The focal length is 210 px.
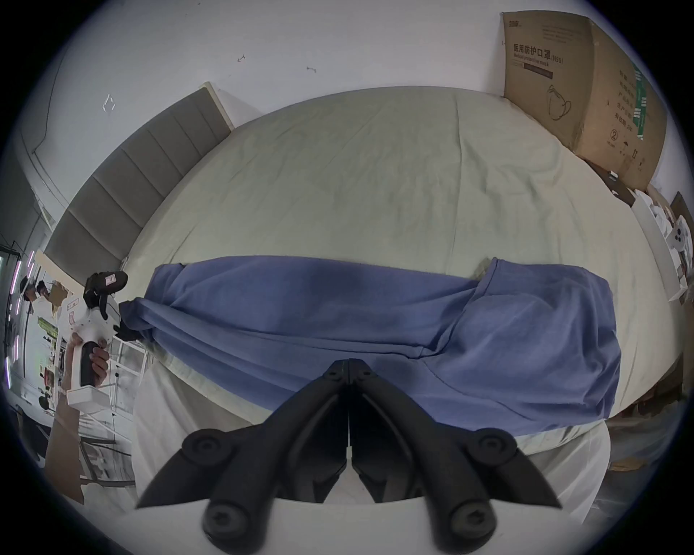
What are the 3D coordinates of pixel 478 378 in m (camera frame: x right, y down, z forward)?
(0.102, 0.078, 0.125)

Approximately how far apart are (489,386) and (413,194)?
234mm

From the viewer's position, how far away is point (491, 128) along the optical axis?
322mm

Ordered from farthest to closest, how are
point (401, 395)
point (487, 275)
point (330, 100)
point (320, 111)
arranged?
point (330, 100) > point (320, 111) > point (487, 275) > point (401, 395)

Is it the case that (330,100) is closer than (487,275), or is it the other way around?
(487,275)

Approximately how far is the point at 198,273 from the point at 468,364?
344 millimetres

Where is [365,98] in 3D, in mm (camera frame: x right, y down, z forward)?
(70, -672, 571)

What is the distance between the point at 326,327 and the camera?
179mm

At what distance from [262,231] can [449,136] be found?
0.397 metres

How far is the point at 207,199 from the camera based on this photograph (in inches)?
15.80

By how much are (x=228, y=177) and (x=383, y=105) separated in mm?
499

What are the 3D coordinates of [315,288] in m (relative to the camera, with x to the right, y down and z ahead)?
(-0.031, 0.010, 0.200)

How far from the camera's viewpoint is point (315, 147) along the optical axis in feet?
1.263

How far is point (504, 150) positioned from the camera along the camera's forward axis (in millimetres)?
271

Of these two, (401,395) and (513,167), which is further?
(513,167)

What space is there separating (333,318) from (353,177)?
223mm

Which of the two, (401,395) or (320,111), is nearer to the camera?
(401,395)

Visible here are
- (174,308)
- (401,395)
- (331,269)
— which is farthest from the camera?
(174,308)

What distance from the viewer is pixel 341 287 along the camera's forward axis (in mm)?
195

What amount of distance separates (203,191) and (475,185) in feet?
2.045

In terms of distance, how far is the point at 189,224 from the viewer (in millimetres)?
367

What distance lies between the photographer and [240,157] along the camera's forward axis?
49.4 centimetres

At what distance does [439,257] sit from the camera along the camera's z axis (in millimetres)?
196
